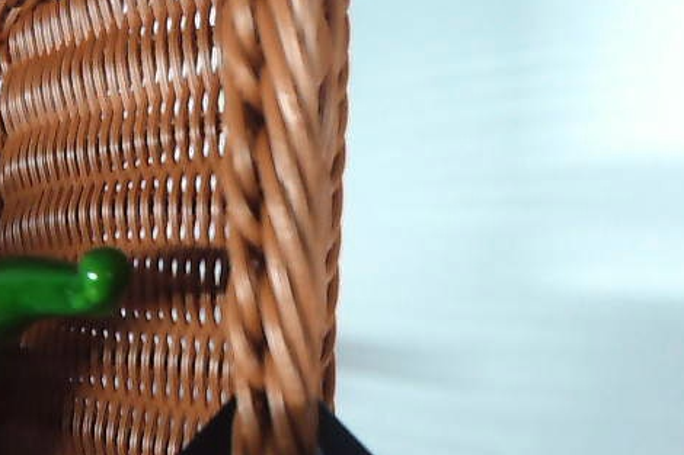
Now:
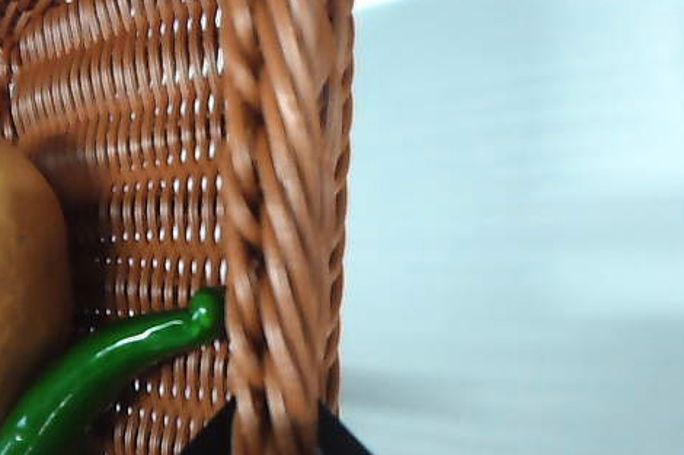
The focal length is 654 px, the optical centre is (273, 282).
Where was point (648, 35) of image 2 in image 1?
out of view
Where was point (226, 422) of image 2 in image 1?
on the gripper
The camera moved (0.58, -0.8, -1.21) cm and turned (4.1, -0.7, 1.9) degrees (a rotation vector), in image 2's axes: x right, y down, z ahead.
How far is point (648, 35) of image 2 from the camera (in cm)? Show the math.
In image 1: out of view, so can't triangulate
Depth: about 27.8 cm
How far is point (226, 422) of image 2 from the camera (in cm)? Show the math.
In image 1: it moves with the camera, so can't triangulate
Depth: about 11.2 cm
